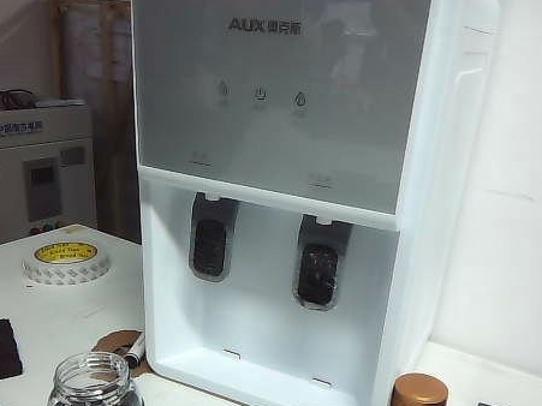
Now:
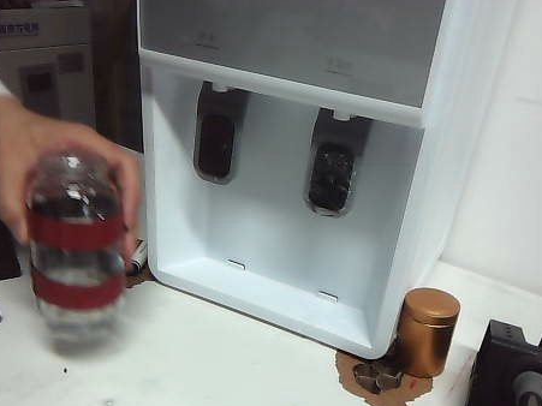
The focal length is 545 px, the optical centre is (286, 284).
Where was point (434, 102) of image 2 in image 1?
[406, 208]
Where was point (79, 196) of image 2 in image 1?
moved
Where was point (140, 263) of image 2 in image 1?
[138, 356]
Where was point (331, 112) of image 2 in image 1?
[314, 217]
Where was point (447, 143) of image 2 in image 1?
[423, 240]
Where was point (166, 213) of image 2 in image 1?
[163, 308]
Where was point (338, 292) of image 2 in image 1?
[330, 379]
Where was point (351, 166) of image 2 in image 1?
[335, 264]
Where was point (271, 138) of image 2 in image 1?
[260, 238]
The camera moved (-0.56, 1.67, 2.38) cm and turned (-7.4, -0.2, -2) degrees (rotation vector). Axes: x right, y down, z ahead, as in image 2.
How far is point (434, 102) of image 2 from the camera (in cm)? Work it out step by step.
Match in image 1: (406, 208)
Lens distortion: small
Without the rotation = (406, 208) rotated by (7.4, 0.2, 2) degrees = (415, 139)
Parallax in y = 139 - 102 = 37 px
Pixels from centre = 139 - 284 = -145 px
Depth = (focal length * move down - pixels from centre * move ahead) / parallax = (545 * 1.67 - (-145) * 2.38) / 37 = (910.15 - (-345.1)) / 37 = 1255.25 / 37 = 33.9 cm
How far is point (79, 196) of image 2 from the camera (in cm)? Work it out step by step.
Match in image 1: it moved, so can't triangulate
Depth by eye ≈ 33.6 cm
